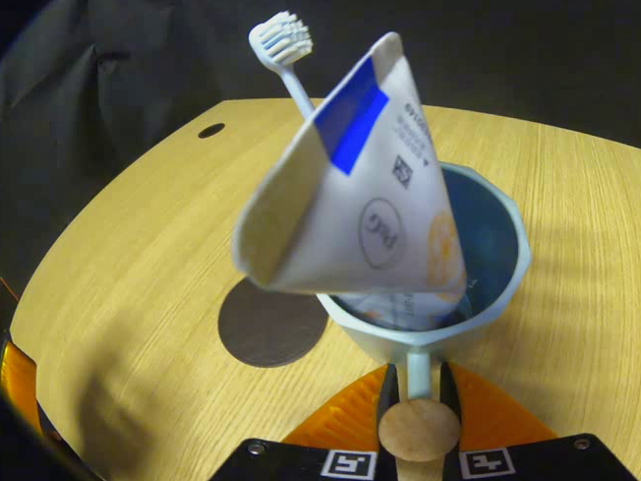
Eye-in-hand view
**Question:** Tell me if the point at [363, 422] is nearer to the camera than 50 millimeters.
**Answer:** No.

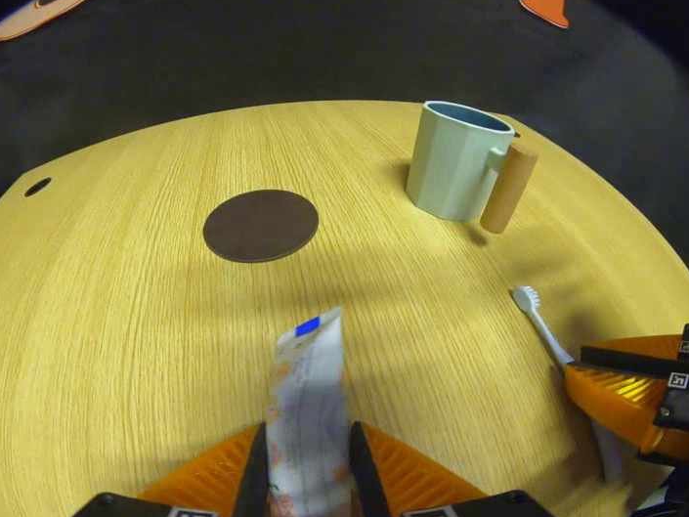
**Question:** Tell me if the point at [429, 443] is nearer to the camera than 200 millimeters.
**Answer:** Yes.

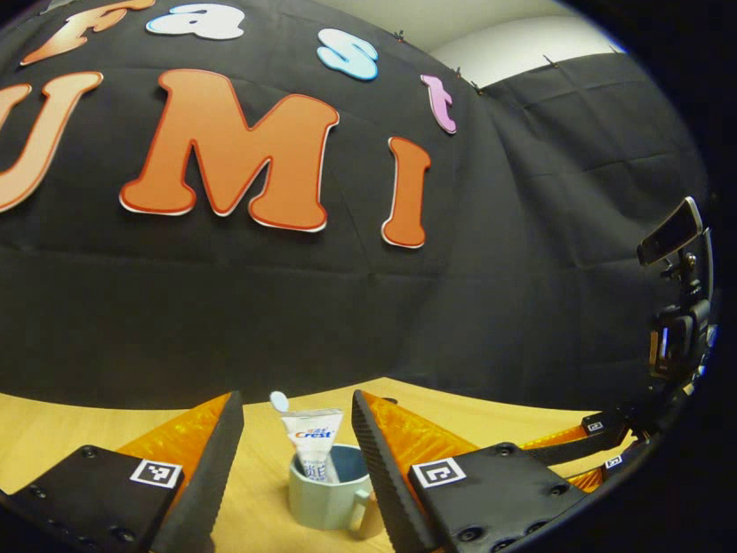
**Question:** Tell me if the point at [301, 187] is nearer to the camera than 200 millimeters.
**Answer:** No.

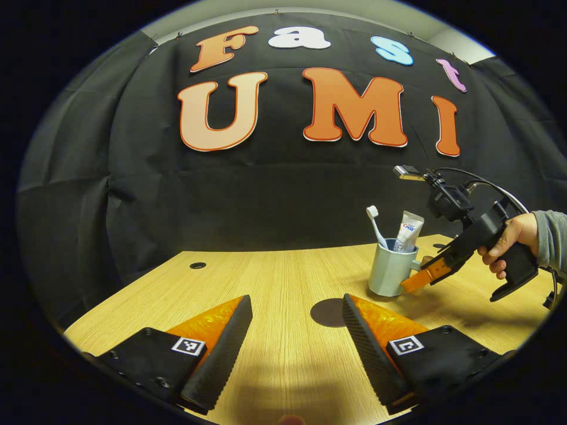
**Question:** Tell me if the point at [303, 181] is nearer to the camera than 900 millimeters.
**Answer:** Yes.

